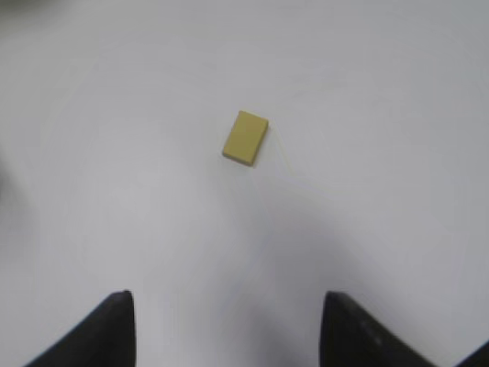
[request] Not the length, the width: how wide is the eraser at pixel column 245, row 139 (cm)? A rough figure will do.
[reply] 2
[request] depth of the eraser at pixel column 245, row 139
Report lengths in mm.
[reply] 292
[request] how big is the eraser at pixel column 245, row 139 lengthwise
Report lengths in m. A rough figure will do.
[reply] 0.03
